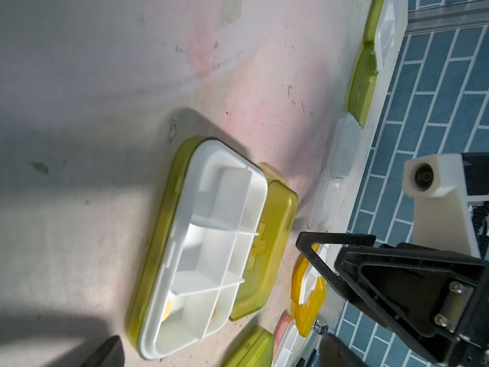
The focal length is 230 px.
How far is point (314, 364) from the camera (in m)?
0.613
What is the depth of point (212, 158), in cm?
10.0
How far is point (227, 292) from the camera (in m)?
0.125
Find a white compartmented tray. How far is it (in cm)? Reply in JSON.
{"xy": [225, 180], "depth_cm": 11.2}
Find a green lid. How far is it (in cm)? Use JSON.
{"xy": [361, 94], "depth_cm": 29.7}
